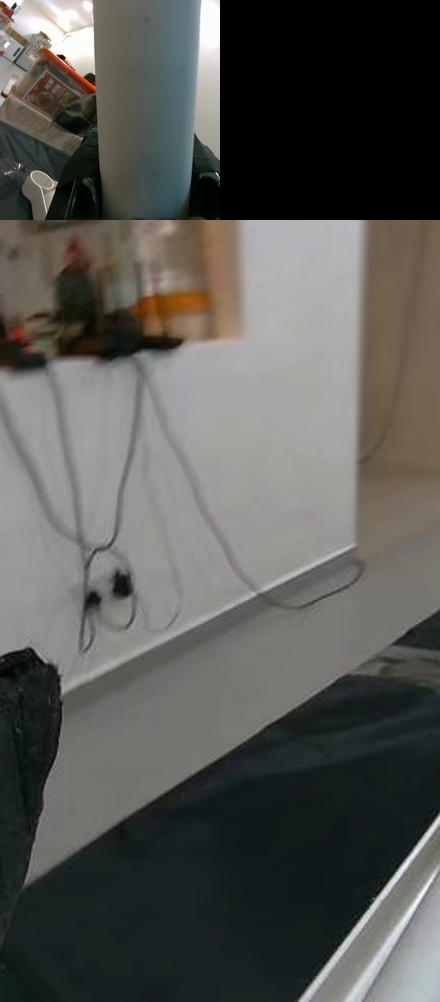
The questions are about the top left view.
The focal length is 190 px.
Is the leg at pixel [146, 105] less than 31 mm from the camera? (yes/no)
No.
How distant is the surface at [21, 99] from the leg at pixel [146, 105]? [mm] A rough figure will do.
1024
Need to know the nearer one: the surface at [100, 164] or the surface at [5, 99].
surface at [100, 164]
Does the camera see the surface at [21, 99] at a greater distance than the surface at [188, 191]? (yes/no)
Yes.
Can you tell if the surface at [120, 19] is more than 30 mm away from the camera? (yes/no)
Yes.
